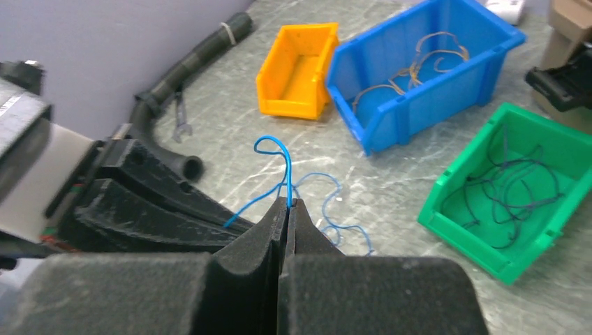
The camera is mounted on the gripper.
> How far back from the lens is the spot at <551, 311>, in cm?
About 33.1 cm.
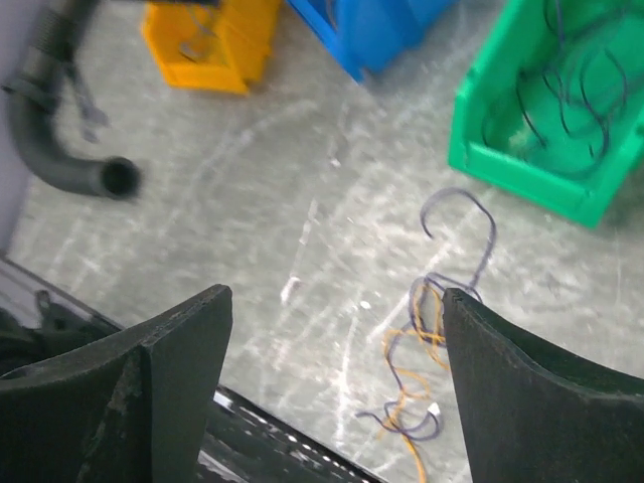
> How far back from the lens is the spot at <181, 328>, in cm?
About 10.7 cm.
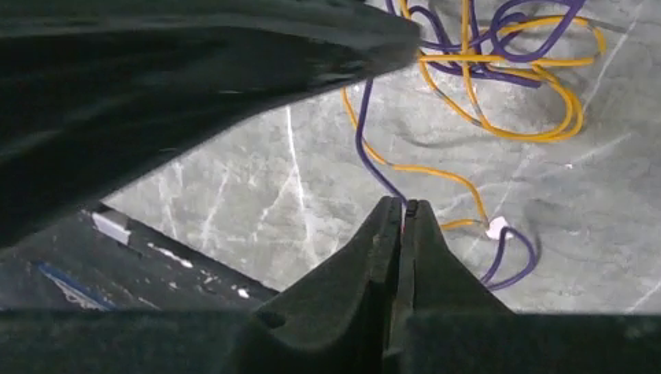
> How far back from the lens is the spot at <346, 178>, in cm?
About 22.8 cm.
